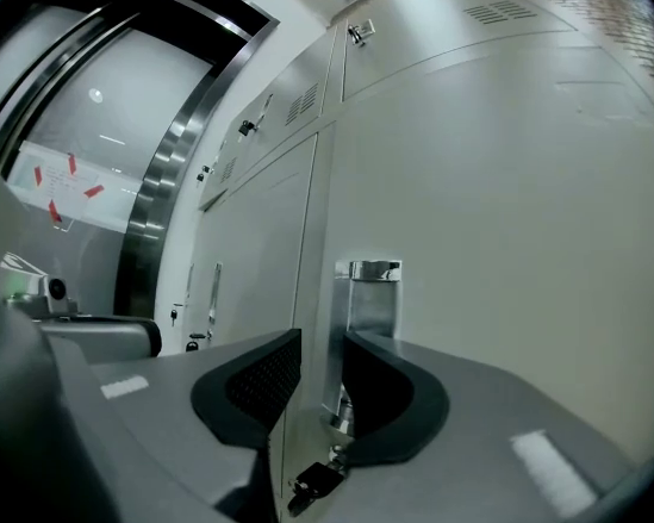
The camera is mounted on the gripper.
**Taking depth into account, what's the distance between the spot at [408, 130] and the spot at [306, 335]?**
About 16.6 cm

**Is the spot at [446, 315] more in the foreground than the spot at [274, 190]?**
Yep

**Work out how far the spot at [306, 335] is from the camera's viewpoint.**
About 13.1 cm

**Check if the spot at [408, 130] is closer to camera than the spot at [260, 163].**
Yep

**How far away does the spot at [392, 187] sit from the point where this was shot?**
About 10.4 cm

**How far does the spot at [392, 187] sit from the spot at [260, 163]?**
About 25.5 cm

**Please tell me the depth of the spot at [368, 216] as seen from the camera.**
About 11.3 cm

